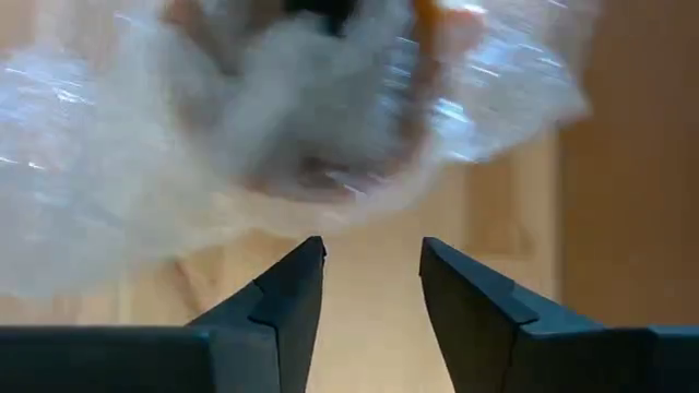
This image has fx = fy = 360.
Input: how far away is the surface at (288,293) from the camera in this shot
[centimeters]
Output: 6.9 cm
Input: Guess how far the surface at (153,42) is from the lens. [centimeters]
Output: 17.4 cm
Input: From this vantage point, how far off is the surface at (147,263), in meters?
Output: 0.181 m
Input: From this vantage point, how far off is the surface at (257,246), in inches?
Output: 7.5 in
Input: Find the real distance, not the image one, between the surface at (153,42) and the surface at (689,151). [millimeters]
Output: 263 mm
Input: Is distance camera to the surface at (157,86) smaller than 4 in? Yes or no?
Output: no
